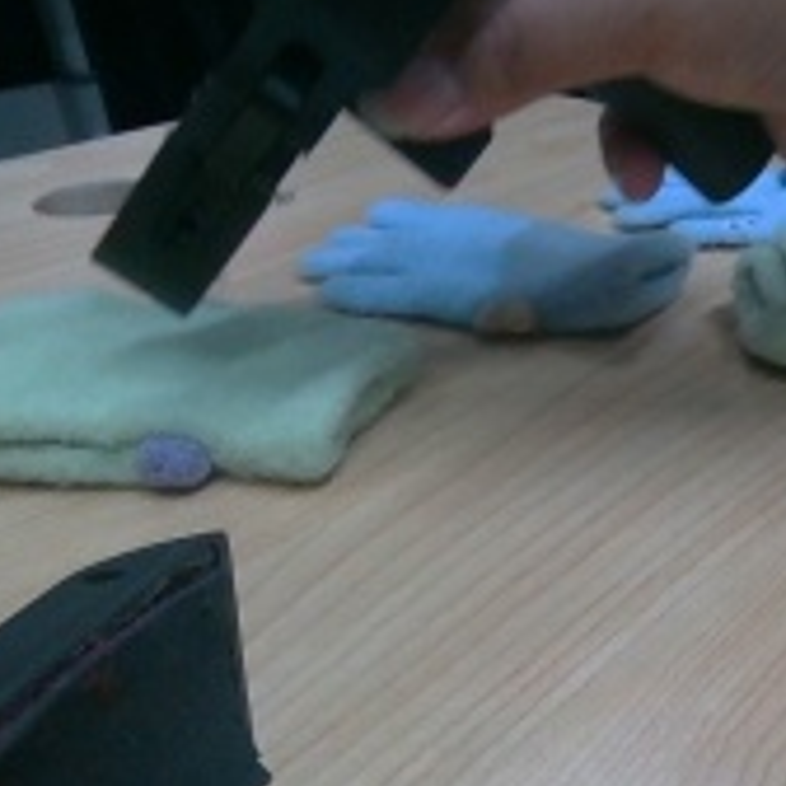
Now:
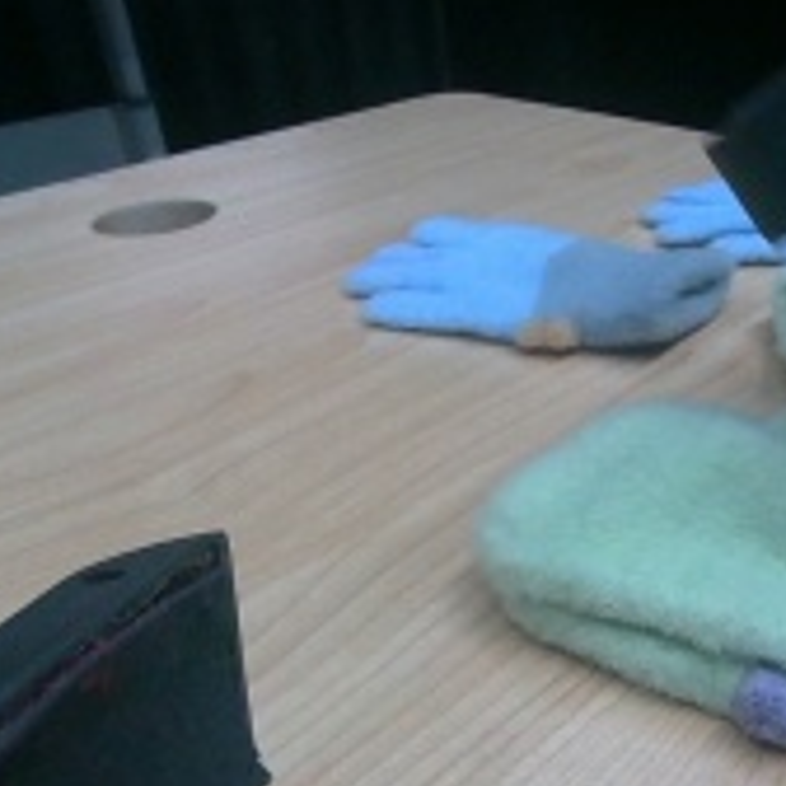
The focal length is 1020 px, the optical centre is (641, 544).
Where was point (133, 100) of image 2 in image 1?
[75, 76]
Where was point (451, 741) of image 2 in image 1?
[413, 733]
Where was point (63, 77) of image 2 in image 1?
[1, 52]
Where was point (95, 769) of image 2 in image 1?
on the gripper
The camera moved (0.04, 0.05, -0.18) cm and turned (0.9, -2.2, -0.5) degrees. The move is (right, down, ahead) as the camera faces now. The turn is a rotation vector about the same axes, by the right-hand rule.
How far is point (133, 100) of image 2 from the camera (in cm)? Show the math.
Same point in image 1: (75, 76)
Lens distortion: small
With the camera's turn undone = (75, 76) rotated by (-0.9, 2.2, 0.5) degrees = (133, 100)
Parallax in x = 133 - 133 = 0 px, too small to triangulate
Depth ≈ 134.8 cm
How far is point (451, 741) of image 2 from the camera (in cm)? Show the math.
Same point in image 1: (413, 733)
Lens distortion: small
With the camera's turn undone = (413, 733) rotated by (-0.9, 2.2, 0.5) degrees = (451, 746)
Parallax in y = 746 - 741 = 5 px, too small to triangulate
Depth ≈ 17.8 cm
